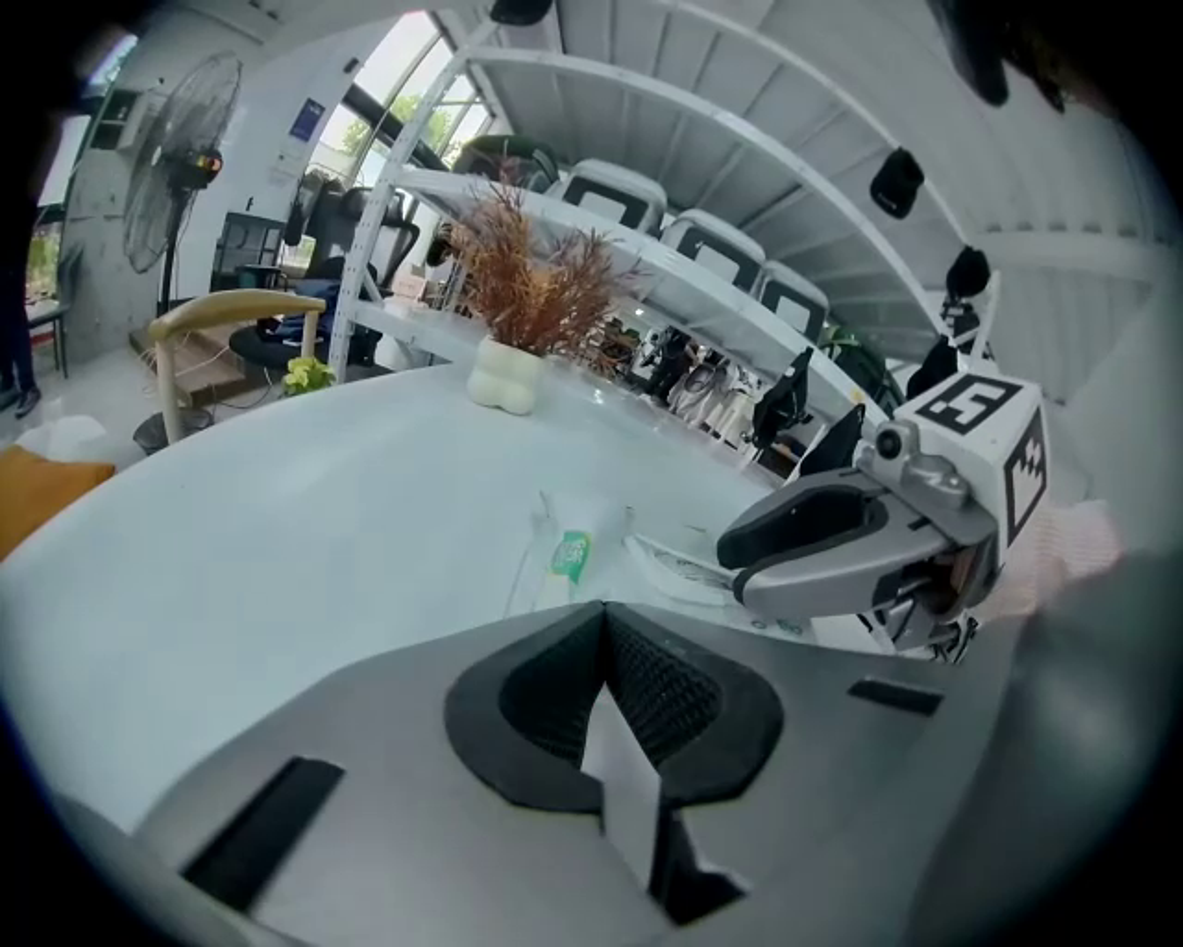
* **required jaw opening for the white vase:** 8cm
* **the white vase depth (from camera):** 32cm
